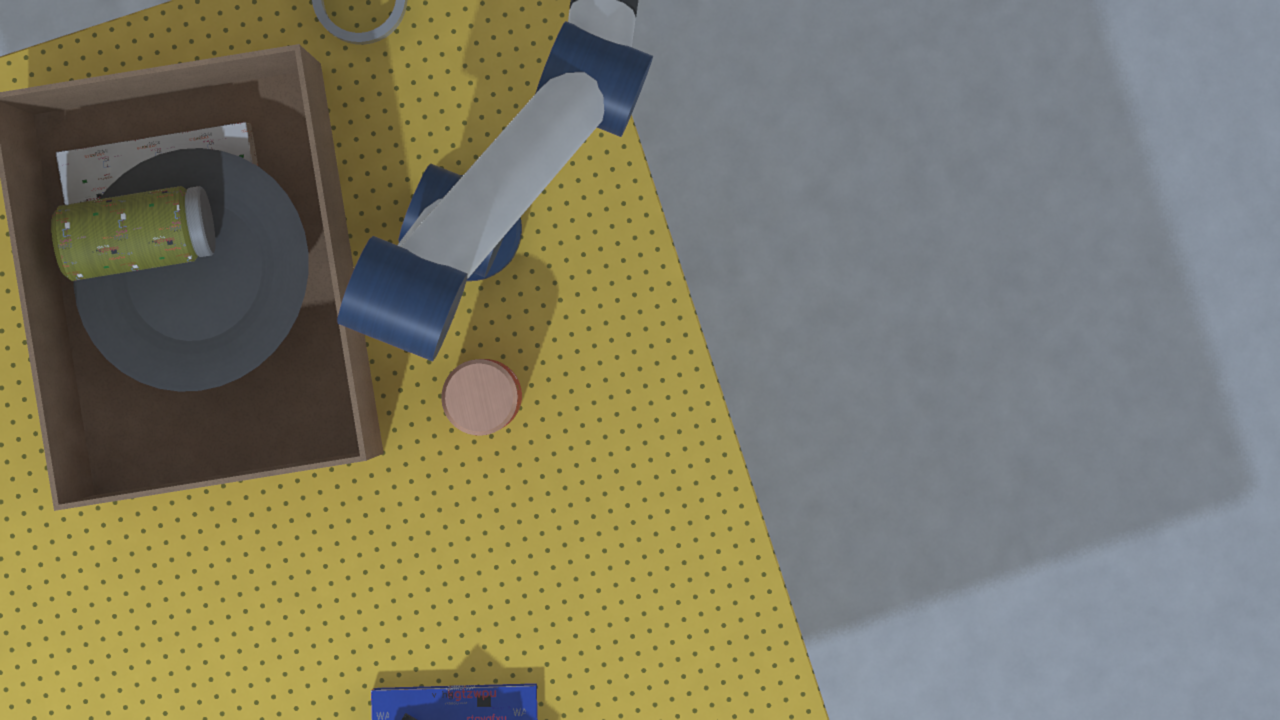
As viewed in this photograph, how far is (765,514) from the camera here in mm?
3620

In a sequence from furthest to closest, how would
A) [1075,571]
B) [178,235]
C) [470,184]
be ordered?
[1075,571] → [178,235] → [470,184]

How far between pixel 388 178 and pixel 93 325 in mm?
328

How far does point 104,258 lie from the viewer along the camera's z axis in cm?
255.6

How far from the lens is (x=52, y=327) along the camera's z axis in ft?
8.529

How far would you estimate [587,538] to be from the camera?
267.4cm

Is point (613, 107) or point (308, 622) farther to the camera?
point (308, 622)

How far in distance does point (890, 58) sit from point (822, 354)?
1.366ft

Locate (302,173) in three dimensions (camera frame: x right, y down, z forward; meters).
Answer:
(-0.341, -0.189, 2.669)

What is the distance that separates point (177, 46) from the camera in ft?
8.765

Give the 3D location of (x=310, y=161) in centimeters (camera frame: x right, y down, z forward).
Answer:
(-33.3, -20.1, 266.9)

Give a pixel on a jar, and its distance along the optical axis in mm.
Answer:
(133, 232), 2548 mm

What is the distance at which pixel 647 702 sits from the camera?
2.674 m

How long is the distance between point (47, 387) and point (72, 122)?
0.298m

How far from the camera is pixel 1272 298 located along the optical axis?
3620mm

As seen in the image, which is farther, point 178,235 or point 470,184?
point 178,235

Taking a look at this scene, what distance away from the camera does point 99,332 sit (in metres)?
2.614

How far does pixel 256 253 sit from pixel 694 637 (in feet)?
1.919

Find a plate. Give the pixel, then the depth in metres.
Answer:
[205,296], 2.611 metres
